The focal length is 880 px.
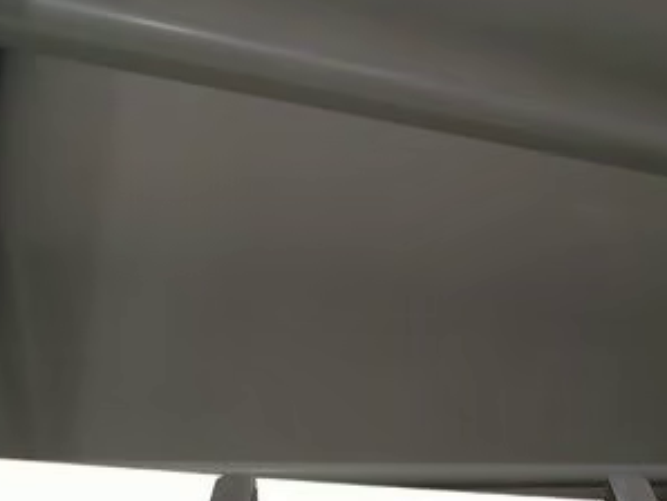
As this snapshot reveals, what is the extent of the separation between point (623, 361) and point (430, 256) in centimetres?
33.6

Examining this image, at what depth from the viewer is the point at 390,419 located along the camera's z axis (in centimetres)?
103.1

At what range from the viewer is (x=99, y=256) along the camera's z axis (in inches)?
34.45

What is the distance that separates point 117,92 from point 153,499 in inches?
19.80

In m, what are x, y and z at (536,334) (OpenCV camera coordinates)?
(0.252, 0.104, 1.074)

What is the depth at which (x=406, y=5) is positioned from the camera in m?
0.923

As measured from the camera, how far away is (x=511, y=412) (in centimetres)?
109.1

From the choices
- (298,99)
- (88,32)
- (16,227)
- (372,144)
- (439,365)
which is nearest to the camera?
(88,32)

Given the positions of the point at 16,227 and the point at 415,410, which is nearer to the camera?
the point at 16,227

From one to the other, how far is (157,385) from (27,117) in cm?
29.7

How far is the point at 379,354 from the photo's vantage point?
1.004 meters

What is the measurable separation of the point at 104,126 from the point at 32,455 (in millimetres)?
342

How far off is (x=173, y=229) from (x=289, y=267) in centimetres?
13.0

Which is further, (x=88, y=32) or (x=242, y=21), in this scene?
(x=242, y=21)

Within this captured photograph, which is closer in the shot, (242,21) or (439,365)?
(242,21)

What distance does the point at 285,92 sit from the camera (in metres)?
0.684

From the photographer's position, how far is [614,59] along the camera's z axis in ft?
3.382

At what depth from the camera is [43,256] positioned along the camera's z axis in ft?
2.841

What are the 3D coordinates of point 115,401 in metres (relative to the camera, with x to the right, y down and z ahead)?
(-0.223, 0.156, 0.914)

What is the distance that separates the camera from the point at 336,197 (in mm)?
941

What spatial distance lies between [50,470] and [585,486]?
649 mm

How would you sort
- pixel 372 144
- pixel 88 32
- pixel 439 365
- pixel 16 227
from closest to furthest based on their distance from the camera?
pixel 88 32 → pixel 16 227 → pixel 372 144 → pixel 439 365

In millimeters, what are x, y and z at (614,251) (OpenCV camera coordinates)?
(355, 1, 1087)
